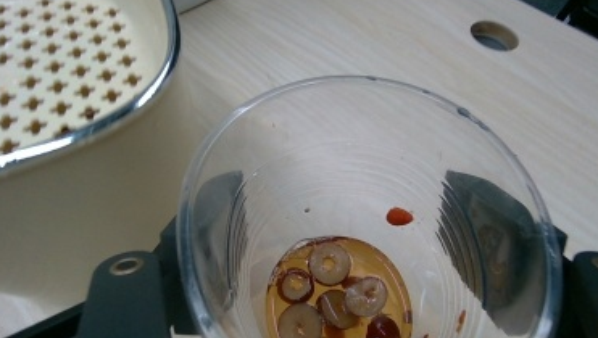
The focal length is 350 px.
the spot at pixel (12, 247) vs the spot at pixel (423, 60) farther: the spot at pixel (423, 60)
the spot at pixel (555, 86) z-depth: 12.4in
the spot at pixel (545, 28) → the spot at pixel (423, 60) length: 6.4in
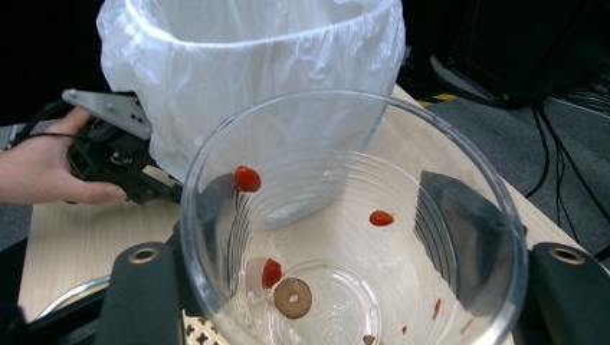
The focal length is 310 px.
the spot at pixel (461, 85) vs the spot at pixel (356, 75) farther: the spot at pixel (461, 85)
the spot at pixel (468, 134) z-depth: 58.1in
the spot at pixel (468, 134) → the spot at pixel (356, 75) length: 57.5in
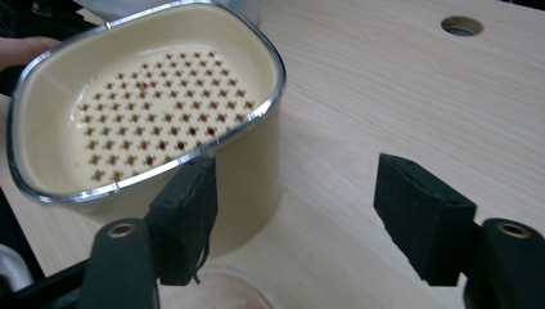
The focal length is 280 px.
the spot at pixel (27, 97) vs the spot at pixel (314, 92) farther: the spot at pixel (314, 92)
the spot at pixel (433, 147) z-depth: 10.3in
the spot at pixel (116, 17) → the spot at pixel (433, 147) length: 13.3in
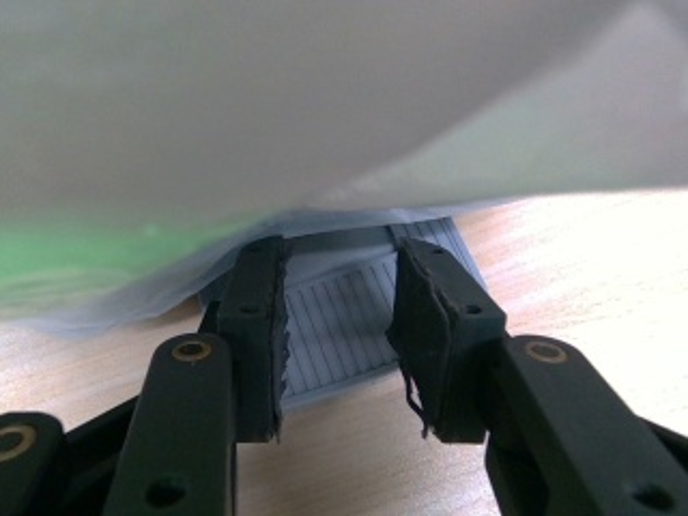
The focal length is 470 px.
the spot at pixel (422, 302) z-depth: 3.5in
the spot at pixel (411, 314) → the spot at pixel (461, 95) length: 2.0in
